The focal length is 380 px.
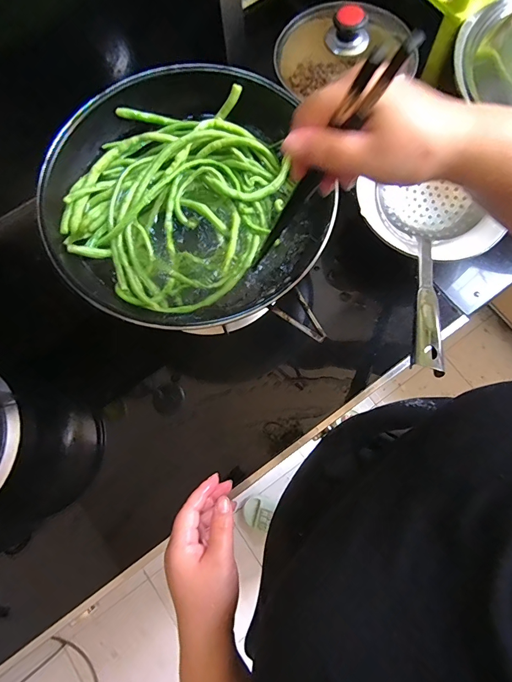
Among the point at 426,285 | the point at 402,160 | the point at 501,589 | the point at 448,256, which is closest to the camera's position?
the point at 501,589

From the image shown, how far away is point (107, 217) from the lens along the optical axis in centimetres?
45.6

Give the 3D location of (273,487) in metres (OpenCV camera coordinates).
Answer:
(0.058, 0.467, 1.188)

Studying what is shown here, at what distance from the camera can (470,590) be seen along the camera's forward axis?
0.166 metres

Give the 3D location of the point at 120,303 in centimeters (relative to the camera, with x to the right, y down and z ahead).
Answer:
(-14.2, -3.8, 41.0)

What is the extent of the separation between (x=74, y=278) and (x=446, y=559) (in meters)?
0.392

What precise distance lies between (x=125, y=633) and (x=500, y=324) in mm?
1581

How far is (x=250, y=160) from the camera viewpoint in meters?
0.467

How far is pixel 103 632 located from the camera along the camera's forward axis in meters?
1.136

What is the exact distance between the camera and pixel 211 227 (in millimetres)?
450

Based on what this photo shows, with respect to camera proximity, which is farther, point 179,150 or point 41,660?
point 41,660

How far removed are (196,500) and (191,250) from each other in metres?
0.272

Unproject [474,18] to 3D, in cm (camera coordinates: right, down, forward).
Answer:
(29.8, -43.9, 52.8)

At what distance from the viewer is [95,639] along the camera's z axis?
44.49 inches

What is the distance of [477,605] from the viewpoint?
0.529ft

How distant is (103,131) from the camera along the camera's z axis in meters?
0.479

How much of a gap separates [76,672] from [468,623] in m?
1.419

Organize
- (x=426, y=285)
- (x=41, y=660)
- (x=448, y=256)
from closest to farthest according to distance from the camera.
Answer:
1. (x=426, y=285)
2. (x=448, y=256)
3. (x=41, y=660)

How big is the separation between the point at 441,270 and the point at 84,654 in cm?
141.8

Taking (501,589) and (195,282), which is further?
(195,282)

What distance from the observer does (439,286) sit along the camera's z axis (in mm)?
527

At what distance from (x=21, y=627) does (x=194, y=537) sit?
1786 mm
